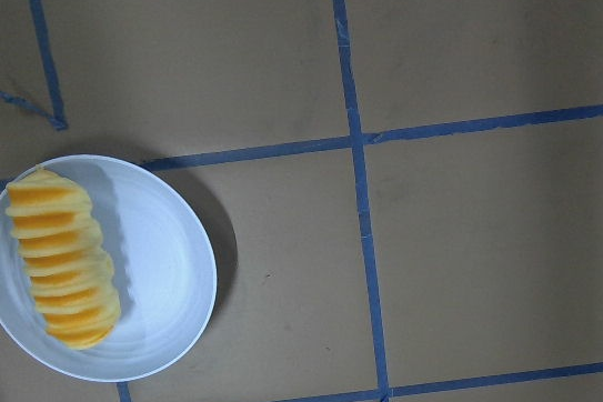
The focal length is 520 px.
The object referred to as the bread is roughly 0.152 m long.
